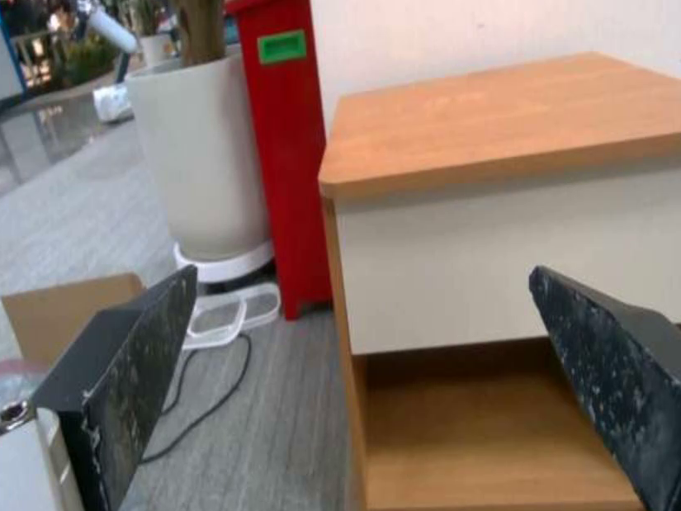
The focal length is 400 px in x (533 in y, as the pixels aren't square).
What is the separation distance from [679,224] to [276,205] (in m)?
0.721

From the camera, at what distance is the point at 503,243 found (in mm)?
399

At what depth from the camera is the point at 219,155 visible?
38.56 inches

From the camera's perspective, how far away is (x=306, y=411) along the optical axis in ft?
2.614

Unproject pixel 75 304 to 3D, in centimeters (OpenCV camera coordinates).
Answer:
(-56.4, 7.8, 83.0)

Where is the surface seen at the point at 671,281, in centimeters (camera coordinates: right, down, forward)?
(32.8, 2.0, 40.7)

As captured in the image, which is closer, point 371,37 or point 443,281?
point 443,281

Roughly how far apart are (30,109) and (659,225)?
21.613 feet

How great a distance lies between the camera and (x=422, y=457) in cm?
61.7

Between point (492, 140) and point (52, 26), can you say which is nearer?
point (492, 140)

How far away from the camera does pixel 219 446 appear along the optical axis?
2.501 ft

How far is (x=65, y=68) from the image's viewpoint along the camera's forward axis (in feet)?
18.066

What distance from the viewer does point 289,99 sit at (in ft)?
2.785

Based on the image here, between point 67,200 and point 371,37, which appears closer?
point 371,37

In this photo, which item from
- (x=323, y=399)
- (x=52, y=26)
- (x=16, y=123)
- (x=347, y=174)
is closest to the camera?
(x=347, y=174)

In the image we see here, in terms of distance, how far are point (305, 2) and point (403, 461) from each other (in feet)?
2.110

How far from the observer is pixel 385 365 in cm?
77.3

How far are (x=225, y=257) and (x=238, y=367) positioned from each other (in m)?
0.269

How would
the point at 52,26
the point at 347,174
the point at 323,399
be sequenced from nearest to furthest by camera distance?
the point at 347,174 → the point at 323,399 → the point at 52,26

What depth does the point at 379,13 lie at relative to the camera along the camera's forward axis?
0.657m

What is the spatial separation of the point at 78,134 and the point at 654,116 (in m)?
3.975

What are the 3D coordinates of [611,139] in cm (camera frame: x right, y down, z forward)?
(22.8, -7.3, 34.6)

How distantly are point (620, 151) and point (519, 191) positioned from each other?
8.0 centimetres
